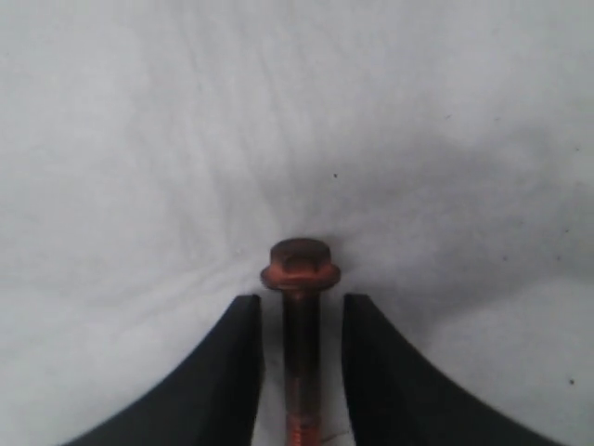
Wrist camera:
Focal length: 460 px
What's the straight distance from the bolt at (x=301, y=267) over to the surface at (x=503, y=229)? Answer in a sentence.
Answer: I get 6.0 centimetres.
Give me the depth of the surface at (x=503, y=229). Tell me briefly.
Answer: About 12.8 centimetres from the camera.
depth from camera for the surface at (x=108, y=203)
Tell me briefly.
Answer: Estimated at 12.4 centimetres.
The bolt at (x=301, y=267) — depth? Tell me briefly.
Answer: Looks like 10.8 centimetres.
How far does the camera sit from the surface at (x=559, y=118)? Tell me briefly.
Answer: 12.4 centimetres from the camera.
